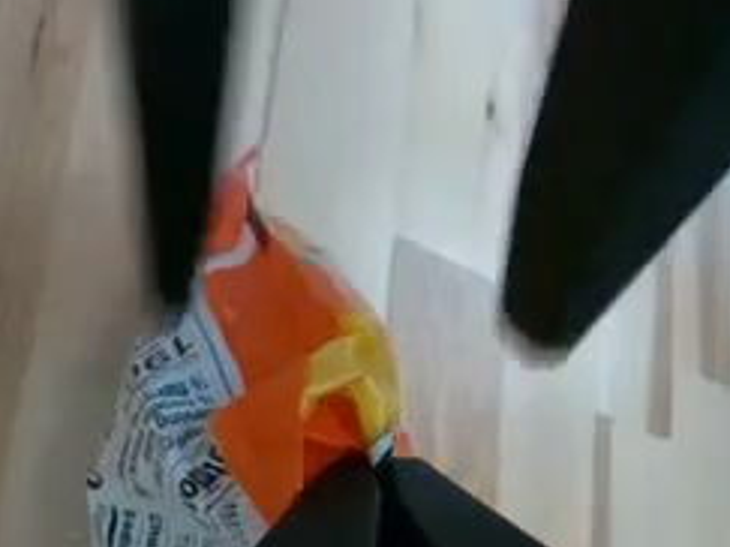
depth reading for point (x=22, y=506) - 6.4 inches
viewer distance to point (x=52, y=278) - 6.8 inches
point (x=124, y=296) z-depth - 7.3 inches
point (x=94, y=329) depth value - 7.0 inches
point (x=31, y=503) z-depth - 6.4 inches
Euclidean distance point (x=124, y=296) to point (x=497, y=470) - 4.7 inches
